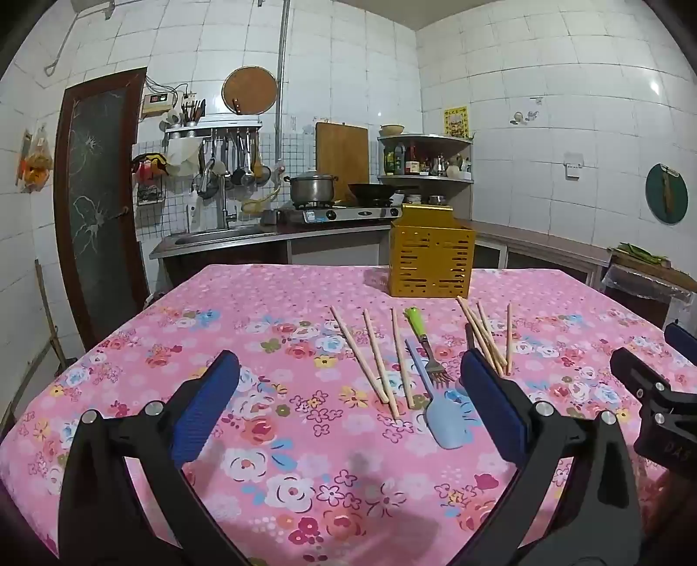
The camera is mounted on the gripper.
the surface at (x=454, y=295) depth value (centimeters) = 48.2
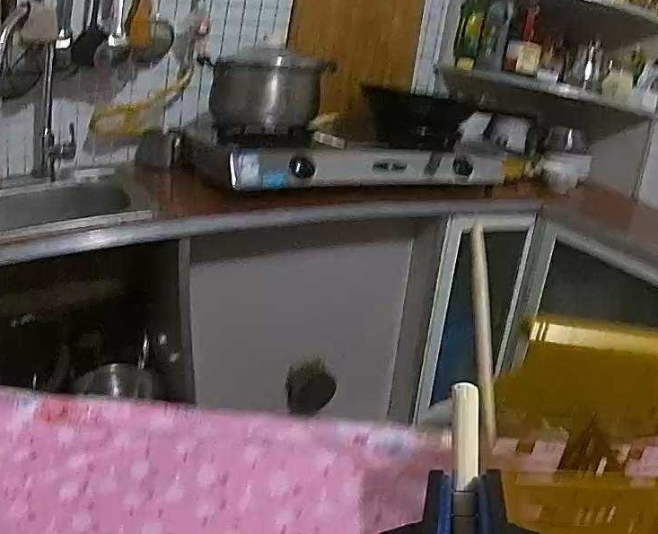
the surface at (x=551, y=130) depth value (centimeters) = 178.0
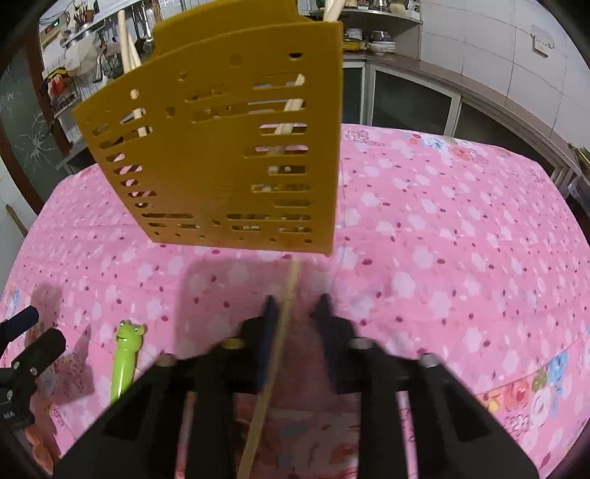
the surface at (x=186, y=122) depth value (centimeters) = 8.2
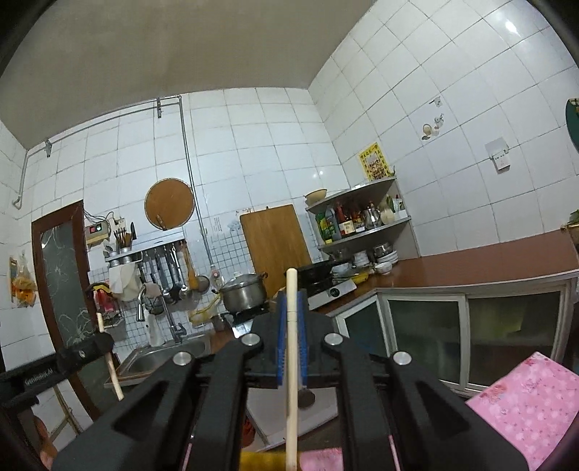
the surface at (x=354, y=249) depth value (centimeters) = 176.2
